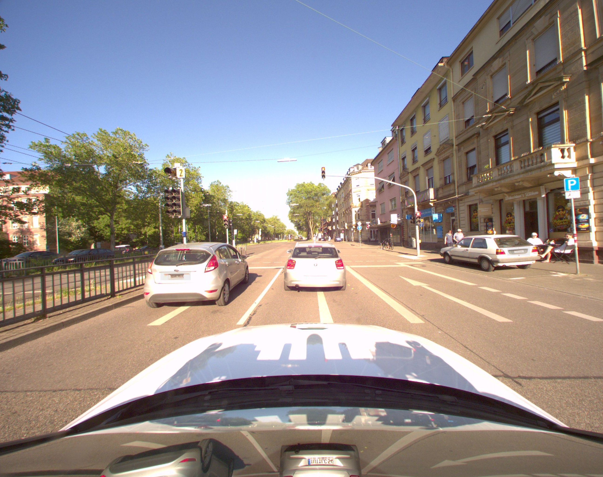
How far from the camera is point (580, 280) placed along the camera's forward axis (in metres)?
6.79

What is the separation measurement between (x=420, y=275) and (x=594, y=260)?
6.98 meters

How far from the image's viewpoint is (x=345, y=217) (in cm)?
6371

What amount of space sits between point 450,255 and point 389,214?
20009 mm

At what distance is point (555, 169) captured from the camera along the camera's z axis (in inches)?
369

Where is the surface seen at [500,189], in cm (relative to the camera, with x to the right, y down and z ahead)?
(1108, -269, 1283)

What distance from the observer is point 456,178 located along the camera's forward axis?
1678 centimetres

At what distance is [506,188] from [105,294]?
17.7m

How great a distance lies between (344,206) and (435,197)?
146 feet

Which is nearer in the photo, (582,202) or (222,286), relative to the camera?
(222,286)

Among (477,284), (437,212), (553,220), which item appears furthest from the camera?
(437,212)

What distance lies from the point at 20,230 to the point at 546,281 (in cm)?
8713

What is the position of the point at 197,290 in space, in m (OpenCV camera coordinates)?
(-2.18, 1.07, 4.56)

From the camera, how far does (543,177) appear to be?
10640 millimetres

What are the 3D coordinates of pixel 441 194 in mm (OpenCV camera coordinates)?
(11186, -3456, 18558)

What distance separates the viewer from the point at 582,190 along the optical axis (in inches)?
360

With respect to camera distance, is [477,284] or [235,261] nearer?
[235,261]

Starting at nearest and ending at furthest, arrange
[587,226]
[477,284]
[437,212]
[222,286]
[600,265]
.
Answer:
[222,286], [477,284], [600,265], [587,226], [437,212]

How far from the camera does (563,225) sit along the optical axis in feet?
33.4

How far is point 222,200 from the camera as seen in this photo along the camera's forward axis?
6273 cm

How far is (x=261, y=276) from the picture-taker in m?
8.92

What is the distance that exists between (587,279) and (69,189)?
43.5 meters

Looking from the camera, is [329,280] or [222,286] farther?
[329,280]
